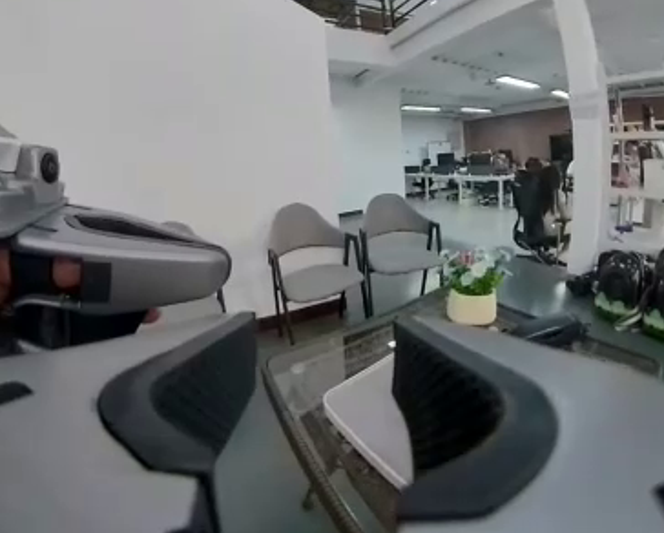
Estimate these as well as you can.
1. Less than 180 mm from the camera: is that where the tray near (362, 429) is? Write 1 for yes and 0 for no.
0
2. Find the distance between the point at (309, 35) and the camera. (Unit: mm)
1324 mm
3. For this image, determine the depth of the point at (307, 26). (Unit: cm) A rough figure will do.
130 cm
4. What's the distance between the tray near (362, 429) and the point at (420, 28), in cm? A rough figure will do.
374 cm
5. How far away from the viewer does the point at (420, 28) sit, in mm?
2392 mm
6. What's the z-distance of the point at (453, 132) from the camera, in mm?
5627 mm
